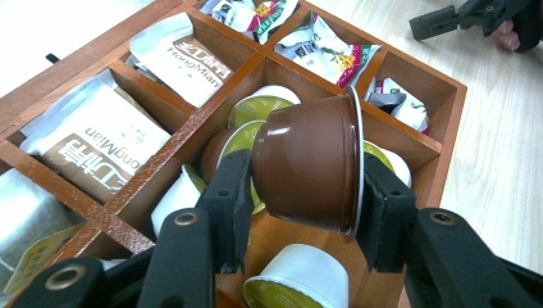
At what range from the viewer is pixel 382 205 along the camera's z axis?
0.071 m

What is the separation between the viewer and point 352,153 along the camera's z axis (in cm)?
7.8

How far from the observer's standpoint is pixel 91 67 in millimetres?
148

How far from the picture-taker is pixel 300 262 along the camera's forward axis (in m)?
0.127

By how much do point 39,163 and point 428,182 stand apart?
0.624 feet

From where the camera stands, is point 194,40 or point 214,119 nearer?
point 214,119

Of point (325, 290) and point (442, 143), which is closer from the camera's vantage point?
point (325, 290)

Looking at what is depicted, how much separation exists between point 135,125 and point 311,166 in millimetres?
111

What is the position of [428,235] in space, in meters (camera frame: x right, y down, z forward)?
(0.035, 0.018, 0.062)

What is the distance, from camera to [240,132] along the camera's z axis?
0.138 meters

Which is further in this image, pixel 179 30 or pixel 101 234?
pixel 179 30

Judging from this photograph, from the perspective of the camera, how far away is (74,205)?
0.371 ft

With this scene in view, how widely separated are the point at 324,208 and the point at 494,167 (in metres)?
0.223

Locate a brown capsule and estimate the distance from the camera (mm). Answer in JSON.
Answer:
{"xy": [307, 171], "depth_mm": 82}

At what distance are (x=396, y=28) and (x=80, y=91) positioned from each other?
0.990 ft

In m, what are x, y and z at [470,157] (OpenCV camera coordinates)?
(0.165, 0.002, 0.228)

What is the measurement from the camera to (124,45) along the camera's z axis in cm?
15.8

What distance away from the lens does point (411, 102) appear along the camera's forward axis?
20.0cm
